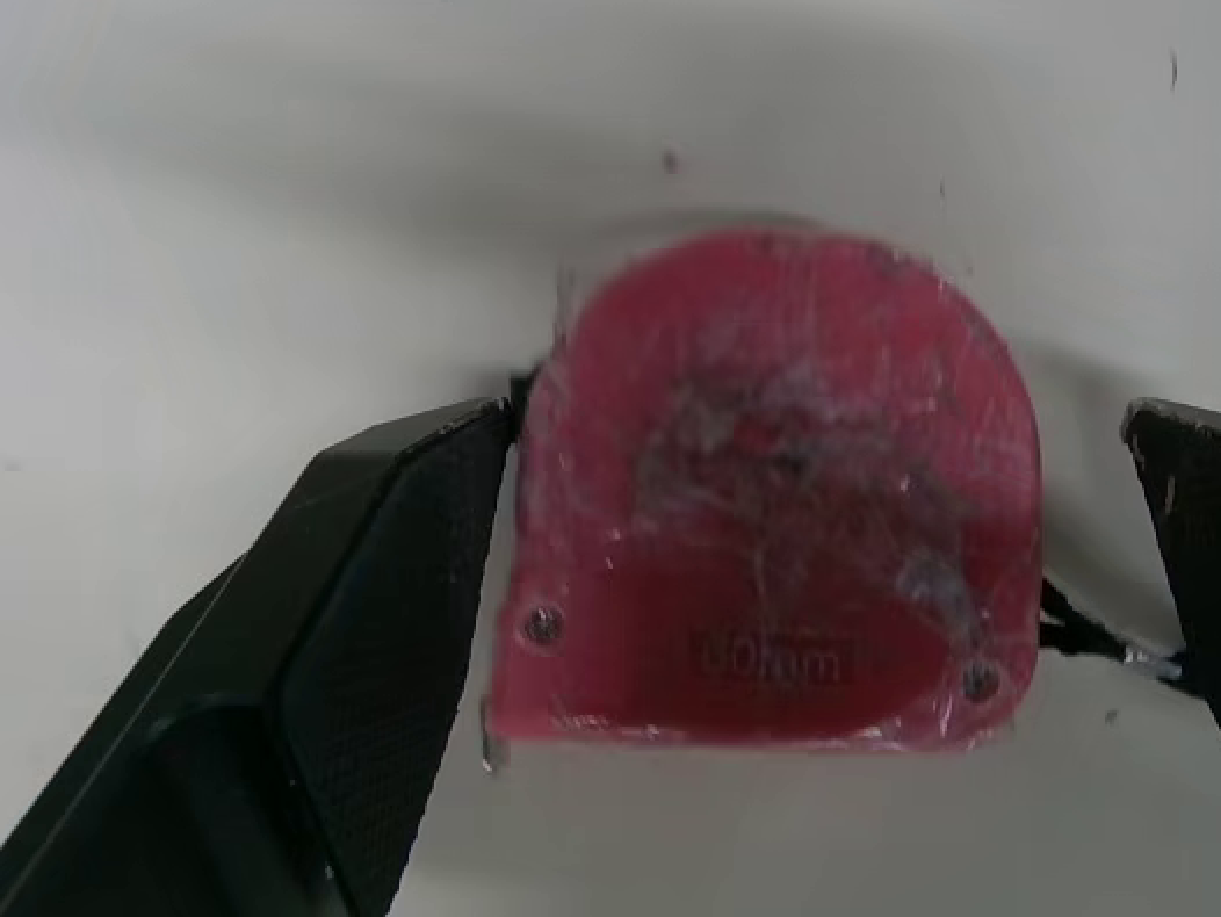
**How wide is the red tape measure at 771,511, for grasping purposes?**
I'd estimate 0.052 m.

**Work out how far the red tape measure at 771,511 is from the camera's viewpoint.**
About 0.089 m from the camera.

